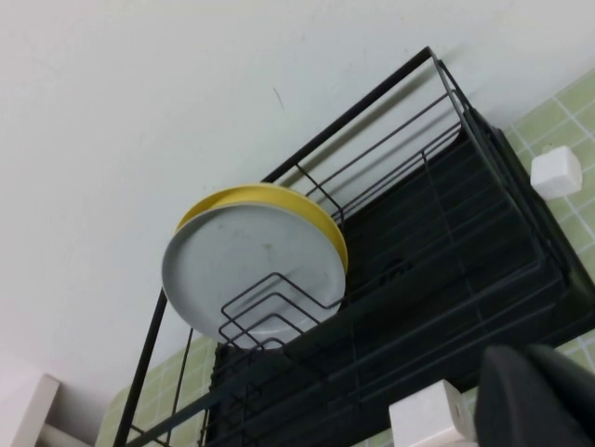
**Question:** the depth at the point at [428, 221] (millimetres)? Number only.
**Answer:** 613

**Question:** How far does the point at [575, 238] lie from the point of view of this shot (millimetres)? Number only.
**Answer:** 479

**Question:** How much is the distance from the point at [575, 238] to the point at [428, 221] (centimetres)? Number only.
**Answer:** 16.3

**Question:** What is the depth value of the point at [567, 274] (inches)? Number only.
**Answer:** 16.5

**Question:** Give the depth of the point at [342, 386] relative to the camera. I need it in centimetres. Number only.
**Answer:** 52.5

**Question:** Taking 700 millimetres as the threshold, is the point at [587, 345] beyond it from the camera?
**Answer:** no

